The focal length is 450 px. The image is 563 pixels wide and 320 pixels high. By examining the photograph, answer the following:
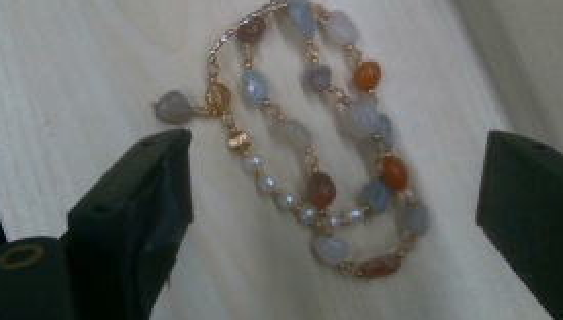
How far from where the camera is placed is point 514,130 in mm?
130

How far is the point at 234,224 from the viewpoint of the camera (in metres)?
0.127

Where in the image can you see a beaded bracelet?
(318, 136)

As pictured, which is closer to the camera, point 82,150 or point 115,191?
point 115,191

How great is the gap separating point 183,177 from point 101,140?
4.7 cm

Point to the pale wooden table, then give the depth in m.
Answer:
(66, 5), 0.130 m

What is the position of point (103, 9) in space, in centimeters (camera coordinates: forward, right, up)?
(13.0, -5.3, 4.5)

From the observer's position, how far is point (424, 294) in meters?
0.127

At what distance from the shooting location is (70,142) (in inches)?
5.04

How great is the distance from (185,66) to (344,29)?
48 millimetres

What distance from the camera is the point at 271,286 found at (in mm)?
127

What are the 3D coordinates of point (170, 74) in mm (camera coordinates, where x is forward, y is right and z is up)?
(129, -32, 25)

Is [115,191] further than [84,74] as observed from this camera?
No

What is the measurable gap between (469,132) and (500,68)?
0.072ft

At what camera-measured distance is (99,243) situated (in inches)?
2.64

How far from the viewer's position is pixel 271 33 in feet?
0.428

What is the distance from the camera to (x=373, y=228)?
128 millimetres

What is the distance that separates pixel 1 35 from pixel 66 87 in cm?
2.5
